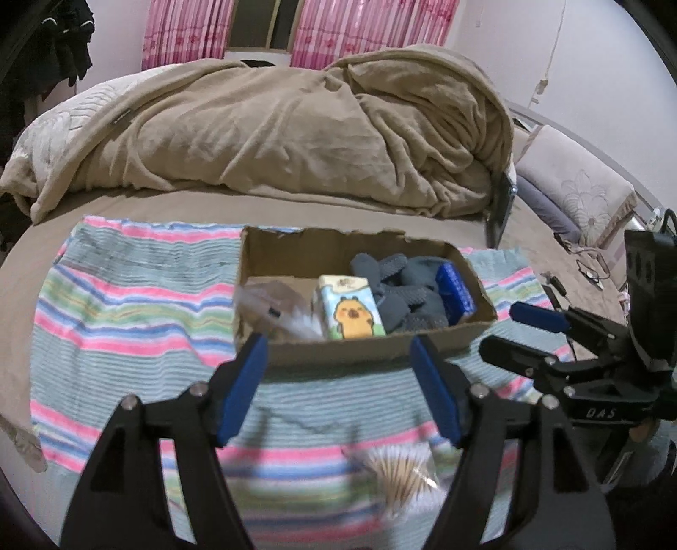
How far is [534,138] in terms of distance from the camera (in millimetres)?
1083

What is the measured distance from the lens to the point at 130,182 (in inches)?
14.02

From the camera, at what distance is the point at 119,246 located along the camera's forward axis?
9.50 inches

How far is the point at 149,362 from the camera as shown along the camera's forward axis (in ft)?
0.62

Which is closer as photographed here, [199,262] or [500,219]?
[199,262]

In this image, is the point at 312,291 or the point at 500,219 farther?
the point at 500,219

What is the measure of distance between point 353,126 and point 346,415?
46.9cm

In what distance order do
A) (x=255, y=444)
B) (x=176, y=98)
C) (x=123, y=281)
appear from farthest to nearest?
(x=176, y=98)
(x=123, y=281)
(x=255, y=444)

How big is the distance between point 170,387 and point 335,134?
459 millimetres

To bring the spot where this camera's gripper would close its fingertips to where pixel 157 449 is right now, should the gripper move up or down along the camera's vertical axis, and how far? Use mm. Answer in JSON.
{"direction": "down", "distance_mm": 26}

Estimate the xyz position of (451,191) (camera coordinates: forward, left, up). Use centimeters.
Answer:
(54.4, -27.0, 19.2)

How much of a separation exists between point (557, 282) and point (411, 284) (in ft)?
1.90

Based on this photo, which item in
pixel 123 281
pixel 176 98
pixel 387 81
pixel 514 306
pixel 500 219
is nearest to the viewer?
pixel 514 306

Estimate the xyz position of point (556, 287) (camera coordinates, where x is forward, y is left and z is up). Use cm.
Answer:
(52.0, -60.6, -3.7)

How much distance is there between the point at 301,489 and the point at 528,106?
94.03 inches

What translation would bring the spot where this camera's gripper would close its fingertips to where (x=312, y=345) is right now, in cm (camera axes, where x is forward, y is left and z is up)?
(5.0, 1.6, -1.7)

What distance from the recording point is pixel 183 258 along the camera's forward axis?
28.1 cm

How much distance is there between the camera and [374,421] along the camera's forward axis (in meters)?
0.20

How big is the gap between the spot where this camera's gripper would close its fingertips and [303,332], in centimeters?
6.4

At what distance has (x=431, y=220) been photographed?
22.32 inches

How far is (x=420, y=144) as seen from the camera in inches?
18.35

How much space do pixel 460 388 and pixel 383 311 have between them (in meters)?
0.17

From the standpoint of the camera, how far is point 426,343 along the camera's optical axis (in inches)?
4.20

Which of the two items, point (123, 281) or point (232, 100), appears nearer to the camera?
point (123, 281)

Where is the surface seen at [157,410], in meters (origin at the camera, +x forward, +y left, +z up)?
(0.064, 0.062, -0.047)

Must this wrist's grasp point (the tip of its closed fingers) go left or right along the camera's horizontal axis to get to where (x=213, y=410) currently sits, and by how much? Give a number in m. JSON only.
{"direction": "left", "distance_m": 0.039}

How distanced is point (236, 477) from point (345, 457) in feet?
0.30
